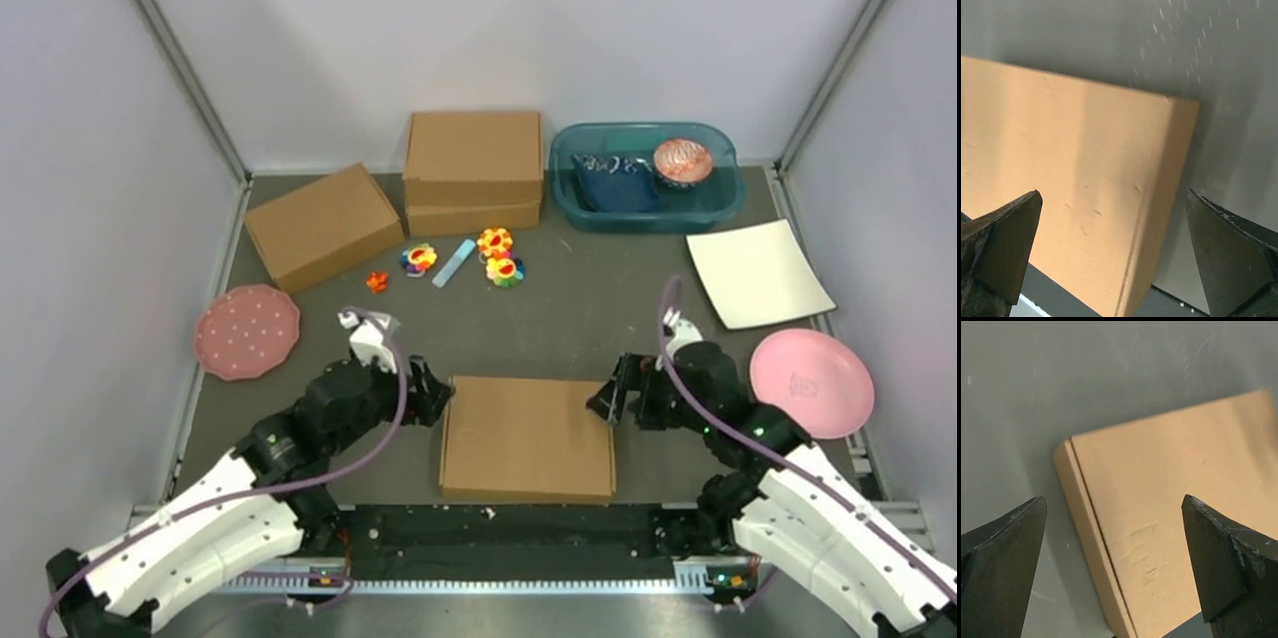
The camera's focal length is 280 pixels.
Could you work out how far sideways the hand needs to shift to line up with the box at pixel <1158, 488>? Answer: right: 41 millimetres
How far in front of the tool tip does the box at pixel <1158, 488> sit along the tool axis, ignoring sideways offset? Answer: about 67 millimetres
